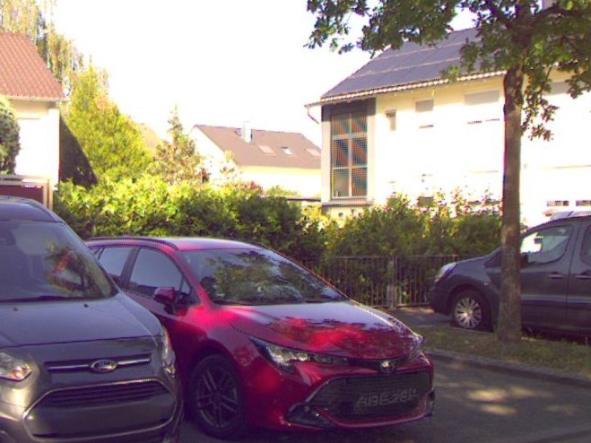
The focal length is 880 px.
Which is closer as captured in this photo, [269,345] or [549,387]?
[269,345]

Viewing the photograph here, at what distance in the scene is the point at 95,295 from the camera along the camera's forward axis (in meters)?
5.88

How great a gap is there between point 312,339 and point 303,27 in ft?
25.2

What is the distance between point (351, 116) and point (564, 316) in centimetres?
2376

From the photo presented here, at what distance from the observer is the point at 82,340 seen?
5242 millimetres

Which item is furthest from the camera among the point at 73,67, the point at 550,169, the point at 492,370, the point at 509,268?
the point at 73,67

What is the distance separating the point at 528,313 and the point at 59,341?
30.3ft

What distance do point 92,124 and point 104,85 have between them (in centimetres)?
437

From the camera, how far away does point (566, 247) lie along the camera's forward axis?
12987 mm

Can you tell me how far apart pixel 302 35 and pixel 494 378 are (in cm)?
578

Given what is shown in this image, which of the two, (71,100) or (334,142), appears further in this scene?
(334,142)

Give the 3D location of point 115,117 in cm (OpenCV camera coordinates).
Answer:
(-691, -389, 3352)

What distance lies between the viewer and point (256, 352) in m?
6.51

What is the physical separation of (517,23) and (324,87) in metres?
24.9

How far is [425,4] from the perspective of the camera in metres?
12.0

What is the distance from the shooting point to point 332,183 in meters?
37.0

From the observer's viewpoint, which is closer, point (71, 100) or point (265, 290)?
point (265, 290)

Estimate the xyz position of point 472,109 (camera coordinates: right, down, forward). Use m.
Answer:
(5.77, -3.71, 32.62)

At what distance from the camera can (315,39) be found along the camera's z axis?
43.9ft

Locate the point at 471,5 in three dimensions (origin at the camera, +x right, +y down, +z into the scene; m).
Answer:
(2.18, -2.70, 12.33)

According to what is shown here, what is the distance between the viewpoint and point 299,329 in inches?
260

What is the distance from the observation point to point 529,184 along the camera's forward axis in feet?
102

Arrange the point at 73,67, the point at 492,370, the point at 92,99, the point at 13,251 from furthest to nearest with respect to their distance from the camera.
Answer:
the point at 73,67 > the point at 92,99 > the point at 492,370 > the point at 13,251
